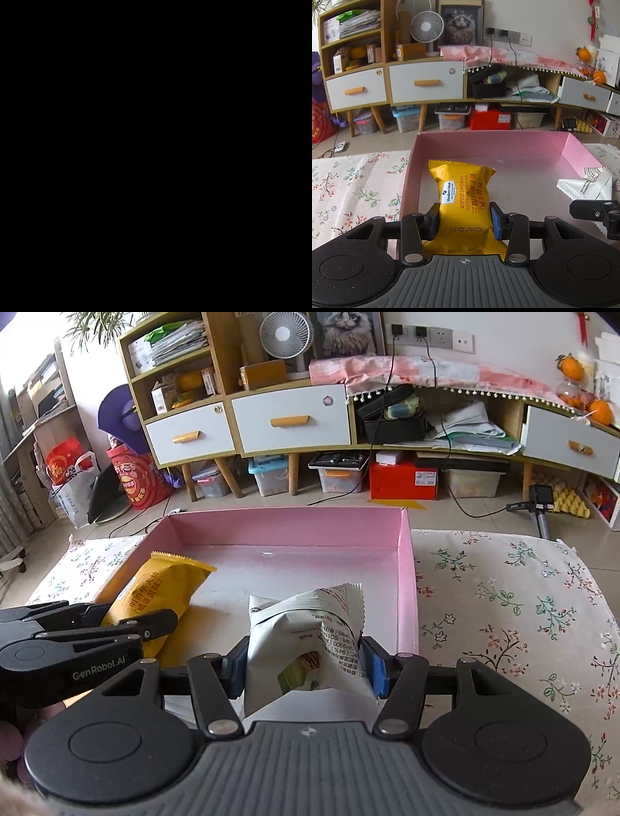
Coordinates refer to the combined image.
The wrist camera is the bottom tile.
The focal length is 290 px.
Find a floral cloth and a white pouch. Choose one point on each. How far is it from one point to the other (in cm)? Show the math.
Floral cloth: at (504, 607), depth ≈ 19.5 cm
White pouch: at (310, 642), depth ≈ 11.5 cm
Gap across the image ≈ 15.9 cm
Depth gap = 19.5 - 11.5 = 8.0 cm
Straight-line distance = √(gap across the image² + depth gap²) = √(15.9² + 8.0²) = 17.8 cm
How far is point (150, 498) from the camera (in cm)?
118.3
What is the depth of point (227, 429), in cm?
85.6
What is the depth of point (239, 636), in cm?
21.5
